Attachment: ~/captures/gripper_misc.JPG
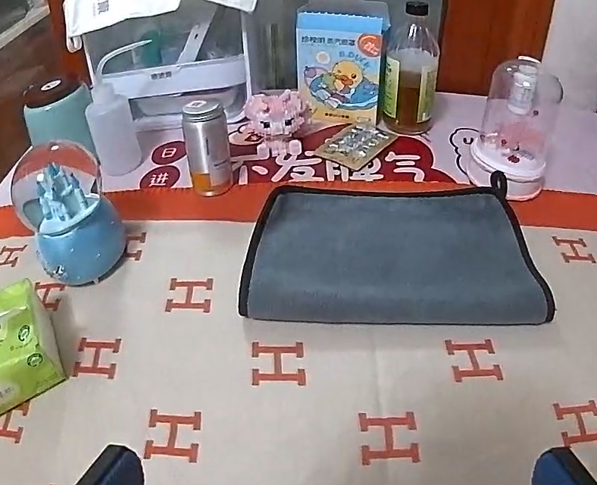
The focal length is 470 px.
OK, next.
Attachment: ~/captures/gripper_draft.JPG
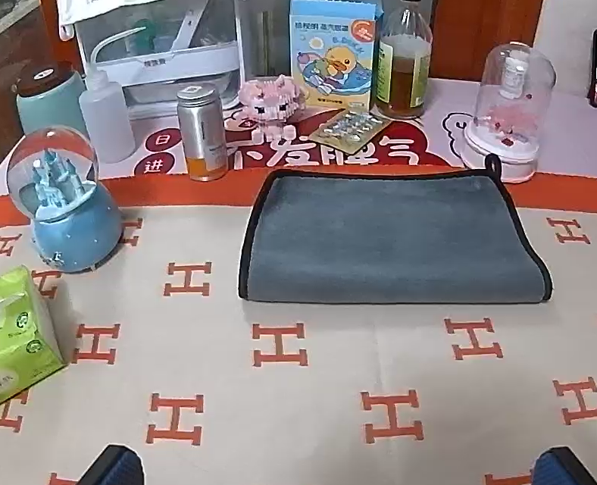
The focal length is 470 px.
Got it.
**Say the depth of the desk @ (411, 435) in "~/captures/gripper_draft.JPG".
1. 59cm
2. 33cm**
2. 33cm

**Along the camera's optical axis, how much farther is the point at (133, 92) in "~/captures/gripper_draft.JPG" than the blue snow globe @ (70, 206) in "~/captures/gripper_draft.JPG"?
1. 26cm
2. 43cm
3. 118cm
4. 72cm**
1. 26cm

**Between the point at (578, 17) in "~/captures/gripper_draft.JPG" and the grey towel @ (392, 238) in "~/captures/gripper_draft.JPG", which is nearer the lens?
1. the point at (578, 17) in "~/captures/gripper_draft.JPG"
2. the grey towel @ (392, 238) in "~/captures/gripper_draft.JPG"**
2. the grey towel @ (392, 238) in "~/captures/gripper_draft.JPG"

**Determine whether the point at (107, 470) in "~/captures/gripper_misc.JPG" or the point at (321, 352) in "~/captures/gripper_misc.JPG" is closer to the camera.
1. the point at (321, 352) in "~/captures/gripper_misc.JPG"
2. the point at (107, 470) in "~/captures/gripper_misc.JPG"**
2. the point at (107, 470) in "~/captures/gripper_misc.JPG"

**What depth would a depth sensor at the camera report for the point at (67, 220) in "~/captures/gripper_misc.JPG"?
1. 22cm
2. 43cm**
2. 43cm

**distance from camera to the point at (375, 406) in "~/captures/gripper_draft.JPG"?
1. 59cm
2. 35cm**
2. 35cm

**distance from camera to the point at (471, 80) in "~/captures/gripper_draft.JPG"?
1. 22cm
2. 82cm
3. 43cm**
2. 82cm

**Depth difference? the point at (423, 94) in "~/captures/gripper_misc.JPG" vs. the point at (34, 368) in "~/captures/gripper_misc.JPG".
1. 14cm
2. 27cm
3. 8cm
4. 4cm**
2. 27cm

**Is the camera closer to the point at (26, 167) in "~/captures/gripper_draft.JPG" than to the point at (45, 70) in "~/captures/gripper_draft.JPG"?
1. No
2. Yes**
2. Yes

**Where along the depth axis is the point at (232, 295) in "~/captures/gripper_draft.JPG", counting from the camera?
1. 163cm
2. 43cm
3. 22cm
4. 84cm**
2. 43cm

